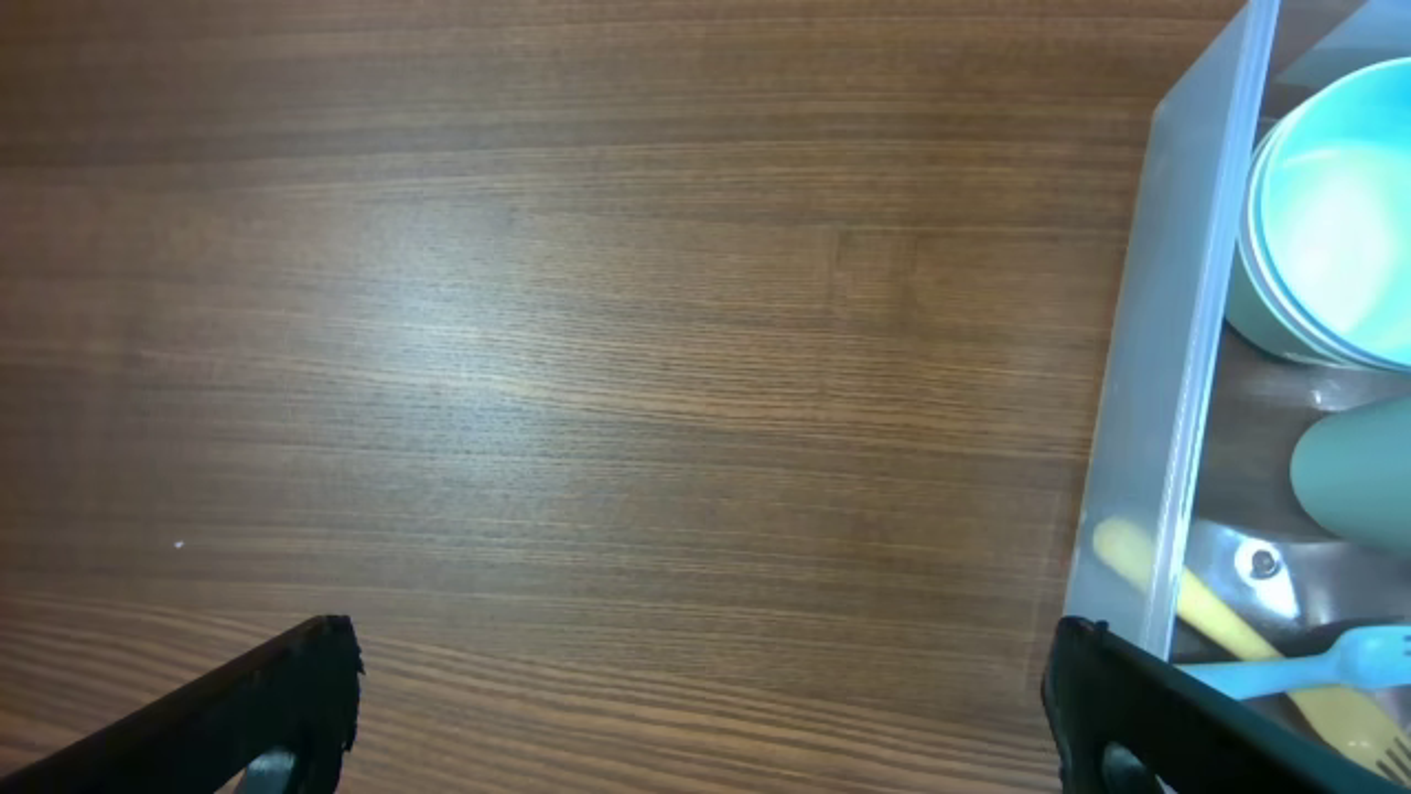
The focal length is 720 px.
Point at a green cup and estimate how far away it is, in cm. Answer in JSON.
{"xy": [1350, 470], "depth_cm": 27.7}
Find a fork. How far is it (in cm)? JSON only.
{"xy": [1345, 715], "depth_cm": 29.5}
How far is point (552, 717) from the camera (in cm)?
33.8
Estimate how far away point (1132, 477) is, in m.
0.272
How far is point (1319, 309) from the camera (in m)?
0.309
